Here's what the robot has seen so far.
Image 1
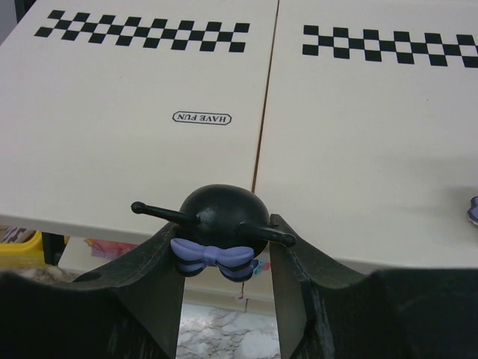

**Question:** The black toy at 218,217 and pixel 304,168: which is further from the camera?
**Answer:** Pixel 304,168.

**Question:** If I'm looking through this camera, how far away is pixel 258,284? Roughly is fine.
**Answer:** 339 millimeters.

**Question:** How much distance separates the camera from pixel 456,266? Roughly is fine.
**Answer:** 147 millimeters.

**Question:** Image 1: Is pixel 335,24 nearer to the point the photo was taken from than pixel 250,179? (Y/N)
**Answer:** N.

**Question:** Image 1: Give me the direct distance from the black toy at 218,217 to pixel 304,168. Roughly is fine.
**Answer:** 83 millimeters.

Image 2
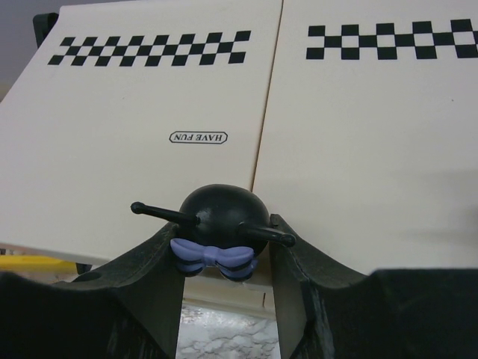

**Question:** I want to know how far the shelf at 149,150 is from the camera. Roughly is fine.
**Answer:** 198 millimeters.

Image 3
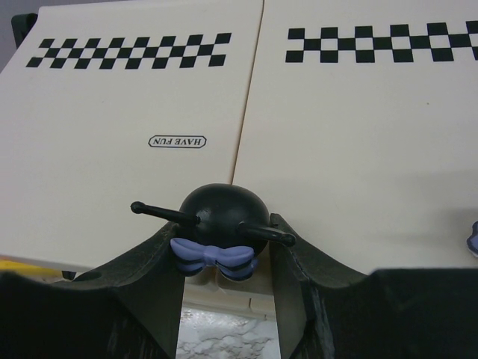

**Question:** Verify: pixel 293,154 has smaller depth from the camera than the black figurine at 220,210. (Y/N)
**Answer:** N.

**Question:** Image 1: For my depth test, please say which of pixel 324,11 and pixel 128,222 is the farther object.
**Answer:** Pixel 324,11.

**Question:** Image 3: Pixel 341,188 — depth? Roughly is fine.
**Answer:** 161 millimeters.

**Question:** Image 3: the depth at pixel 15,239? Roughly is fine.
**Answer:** 177 millimeters.

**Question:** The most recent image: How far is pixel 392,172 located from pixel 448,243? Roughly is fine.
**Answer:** 44 millimeters.

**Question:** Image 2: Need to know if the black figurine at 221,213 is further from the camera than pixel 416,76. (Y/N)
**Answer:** N.

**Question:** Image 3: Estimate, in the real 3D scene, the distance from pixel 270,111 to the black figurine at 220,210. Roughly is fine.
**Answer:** 99 millimeters.

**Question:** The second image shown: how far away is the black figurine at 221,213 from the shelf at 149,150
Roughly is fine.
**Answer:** 103 millimeters.

